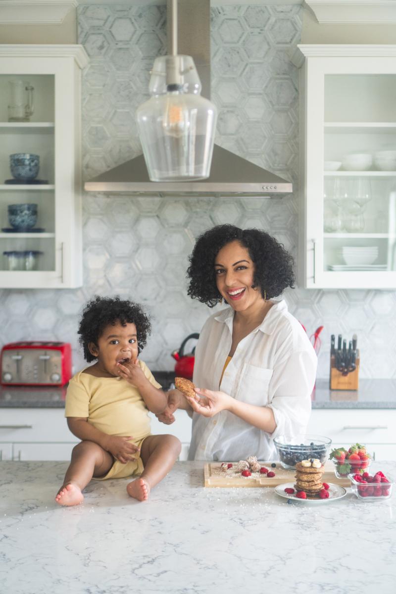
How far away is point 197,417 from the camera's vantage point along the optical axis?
2.09m

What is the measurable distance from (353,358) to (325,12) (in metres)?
1.80

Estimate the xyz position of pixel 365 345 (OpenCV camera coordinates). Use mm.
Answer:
(913, 266, 3412)

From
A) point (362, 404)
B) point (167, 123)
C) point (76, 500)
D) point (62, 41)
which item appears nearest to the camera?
point (167, 123)

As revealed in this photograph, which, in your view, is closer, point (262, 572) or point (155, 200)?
point (262, 572)

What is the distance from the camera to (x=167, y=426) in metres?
2.89

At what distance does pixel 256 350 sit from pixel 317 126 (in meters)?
1.53

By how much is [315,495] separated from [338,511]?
0.07 meters

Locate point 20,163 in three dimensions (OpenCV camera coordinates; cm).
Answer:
(-89, -67, 313)

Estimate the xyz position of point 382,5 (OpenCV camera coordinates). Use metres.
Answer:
(0.95, -1.50, 3.21)

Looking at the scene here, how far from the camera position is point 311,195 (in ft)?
10.0

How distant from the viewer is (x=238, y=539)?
125 cm

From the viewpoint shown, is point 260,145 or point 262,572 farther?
point 260,145

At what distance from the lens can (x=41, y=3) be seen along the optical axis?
3227 millimetres

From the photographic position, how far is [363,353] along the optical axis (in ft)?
11.2

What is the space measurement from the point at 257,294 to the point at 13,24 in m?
2.23

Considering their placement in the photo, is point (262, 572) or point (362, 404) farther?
point (362, 404)

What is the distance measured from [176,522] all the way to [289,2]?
2.87 metres

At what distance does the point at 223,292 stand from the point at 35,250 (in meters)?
1.43

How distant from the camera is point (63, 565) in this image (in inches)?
44.9

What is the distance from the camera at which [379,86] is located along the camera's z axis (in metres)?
3.11

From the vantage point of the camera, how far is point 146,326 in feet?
6.82

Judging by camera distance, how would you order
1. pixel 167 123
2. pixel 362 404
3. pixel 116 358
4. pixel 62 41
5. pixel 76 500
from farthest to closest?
pixel 62 41 → pixel 362 404 → pixel 116 358 → pixel 76 500 → pixel 167 123
